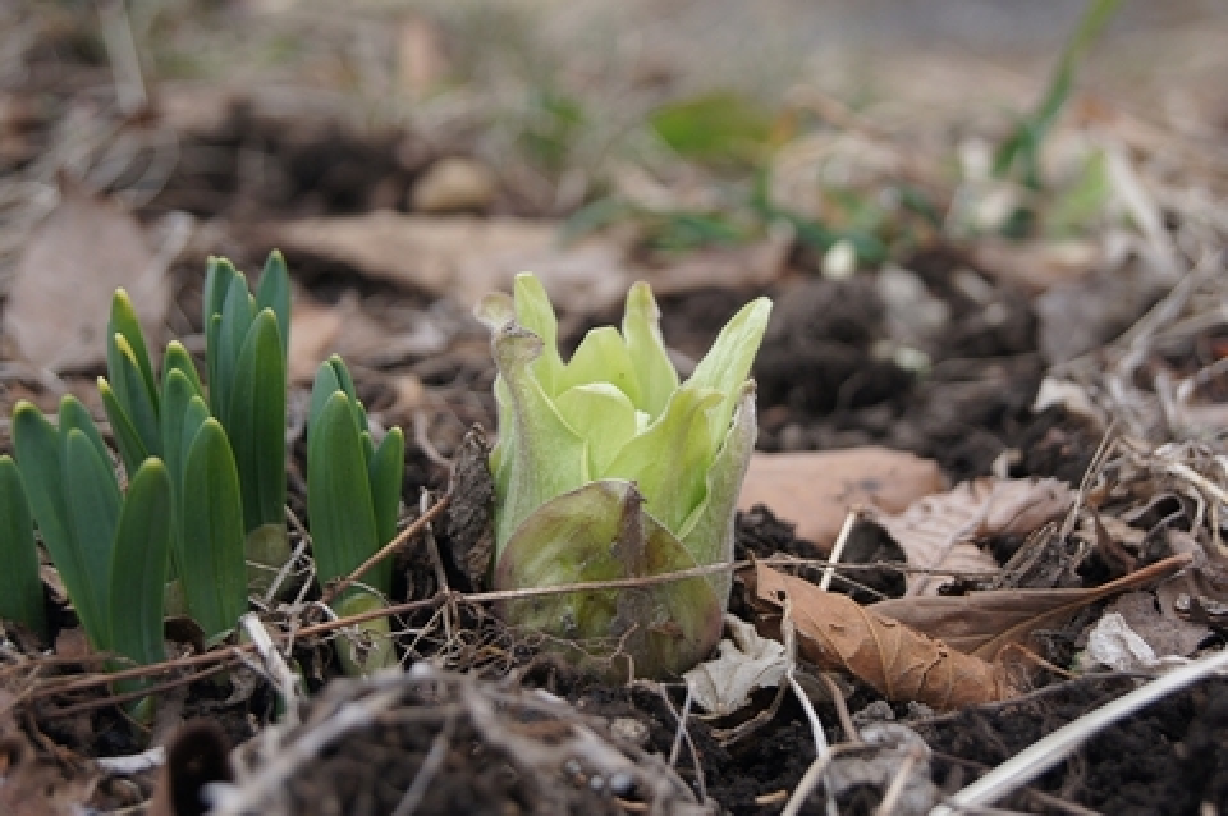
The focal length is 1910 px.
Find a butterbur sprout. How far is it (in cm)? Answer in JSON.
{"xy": [617, 479], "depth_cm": 39.0}
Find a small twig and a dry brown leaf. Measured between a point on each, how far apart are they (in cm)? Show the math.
Small twig: pixel (385, 551), depth ≈ 40.9 cm
Dry brown leaf: pixel (1009, 610), depth ≈ 42.7 cm
Offset in the image plane ≈ 13.8 cm
Depth offset = 42.7 - 40.9 = 1.8 cm
Distance = √(offset in the image plane² + depth offset²) = √(13.8² + 1.8²) = 13.9 cm
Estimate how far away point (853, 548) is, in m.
0.49
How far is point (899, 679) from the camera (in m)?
0.41
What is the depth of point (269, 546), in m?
0.43
